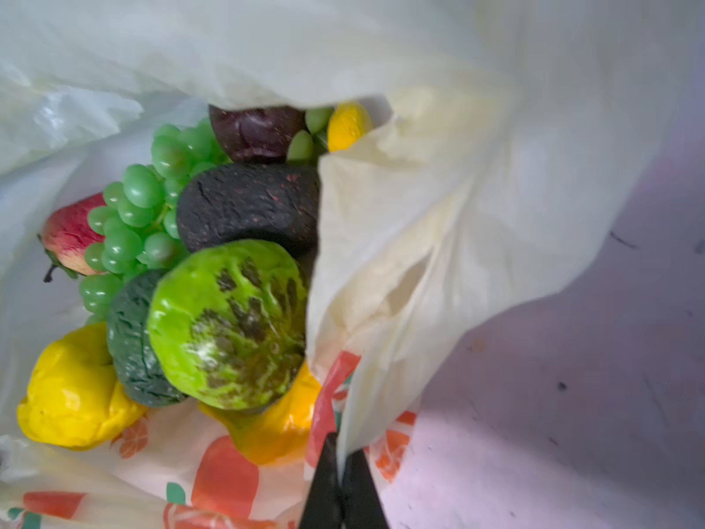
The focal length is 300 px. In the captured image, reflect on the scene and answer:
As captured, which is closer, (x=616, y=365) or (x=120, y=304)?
(x=616, y=365)

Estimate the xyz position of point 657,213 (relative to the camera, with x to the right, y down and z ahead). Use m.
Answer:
(0.121, -0.019, 0.125)

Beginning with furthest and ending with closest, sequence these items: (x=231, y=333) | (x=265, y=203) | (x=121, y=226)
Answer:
(x=121, y=226) > (x=265, y=203) > (x=231, y=333)

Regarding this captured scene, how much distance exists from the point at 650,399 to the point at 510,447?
5.2 centimetres

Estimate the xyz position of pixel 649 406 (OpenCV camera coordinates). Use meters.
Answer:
(0.109, 0.049, 0.113)

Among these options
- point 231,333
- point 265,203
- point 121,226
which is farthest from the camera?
point 121,226

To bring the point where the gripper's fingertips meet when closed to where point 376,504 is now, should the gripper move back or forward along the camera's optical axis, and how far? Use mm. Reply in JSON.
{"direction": "back", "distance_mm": 29}

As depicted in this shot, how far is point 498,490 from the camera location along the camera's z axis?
0.403ft

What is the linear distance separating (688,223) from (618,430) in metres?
0.079

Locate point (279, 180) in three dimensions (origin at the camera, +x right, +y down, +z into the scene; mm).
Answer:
(-33, -35, 136)

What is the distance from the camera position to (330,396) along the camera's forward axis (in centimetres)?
10.3

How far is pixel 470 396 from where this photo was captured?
0.134 metres

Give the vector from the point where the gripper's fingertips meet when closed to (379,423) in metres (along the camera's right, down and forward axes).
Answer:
(0.015, 0.000, 0.014)

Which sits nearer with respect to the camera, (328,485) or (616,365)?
(328,485)

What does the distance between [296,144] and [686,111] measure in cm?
16.0

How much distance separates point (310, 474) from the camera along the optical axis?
102mm

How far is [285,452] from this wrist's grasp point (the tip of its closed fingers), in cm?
5.2

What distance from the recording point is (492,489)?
0.406ft

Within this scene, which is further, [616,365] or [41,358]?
[41,358]

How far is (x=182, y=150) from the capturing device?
6.32 inches

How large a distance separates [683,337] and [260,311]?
6.25 inches

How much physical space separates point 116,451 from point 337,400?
0.164m

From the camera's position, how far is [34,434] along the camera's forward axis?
5.72 inches

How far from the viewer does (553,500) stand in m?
0.116

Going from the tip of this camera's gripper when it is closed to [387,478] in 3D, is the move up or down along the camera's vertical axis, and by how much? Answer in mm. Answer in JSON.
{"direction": "down", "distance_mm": 40}

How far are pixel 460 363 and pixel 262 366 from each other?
8.8 centimetres

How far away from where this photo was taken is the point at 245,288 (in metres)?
0.116
